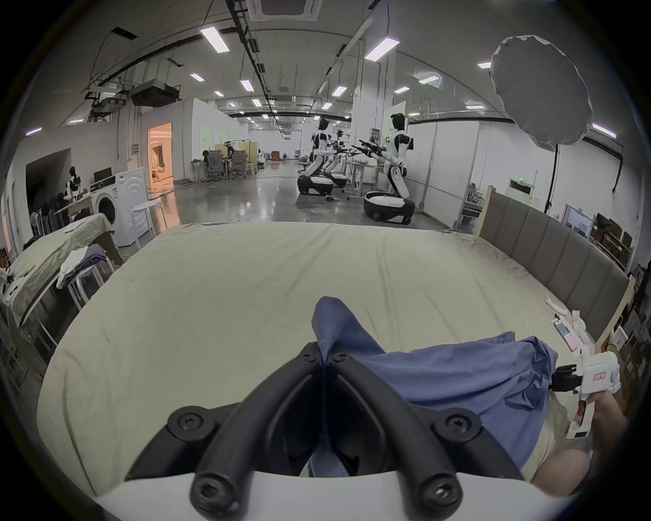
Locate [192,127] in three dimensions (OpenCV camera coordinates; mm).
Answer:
(-4486, -4538, 4405)

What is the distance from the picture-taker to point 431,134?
2720mm

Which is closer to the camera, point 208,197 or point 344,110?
point 208,197

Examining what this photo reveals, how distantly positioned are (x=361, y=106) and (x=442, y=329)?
21.560 ft

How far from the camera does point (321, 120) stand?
3.179 m

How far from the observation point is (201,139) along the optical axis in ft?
16.794

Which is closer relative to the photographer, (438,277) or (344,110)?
(438,277)

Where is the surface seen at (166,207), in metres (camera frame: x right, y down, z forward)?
(-3.286, -1.108, 2.980)

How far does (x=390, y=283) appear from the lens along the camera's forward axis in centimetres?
54.1

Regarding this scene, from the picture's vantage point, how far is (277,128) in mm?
6320

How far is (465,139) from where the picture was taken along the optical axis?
199.8 centimetres

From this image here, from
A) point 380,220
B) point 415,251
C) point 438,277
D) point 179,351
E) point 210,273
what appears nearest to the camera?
point 179,351

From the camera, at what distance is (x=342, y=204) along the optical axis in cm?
331.4

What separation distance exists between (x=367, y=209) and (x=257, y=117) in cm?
686.7

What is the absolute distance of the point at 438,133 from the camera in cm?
253.1

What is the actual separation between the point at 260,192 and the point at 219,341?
425.7 cm

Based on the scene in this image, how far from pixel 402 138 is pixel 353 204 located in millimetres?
1569

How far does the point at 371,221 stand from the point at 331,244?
205.2cm

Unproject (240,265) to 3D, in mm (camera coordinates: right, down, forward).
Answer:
(-263, 11, 558)

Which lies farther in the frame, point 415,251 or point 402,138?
point 402,138

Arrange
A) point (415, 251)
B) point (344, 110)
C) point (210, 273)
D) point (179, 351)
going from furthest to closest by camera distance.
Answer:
point (344, 110), point (415, 251), point (210, 273), point (179, 351)

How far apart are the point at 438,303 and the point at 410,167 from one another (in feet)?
13.281

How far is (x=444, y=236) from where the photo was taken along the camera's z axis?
1003 millimetres
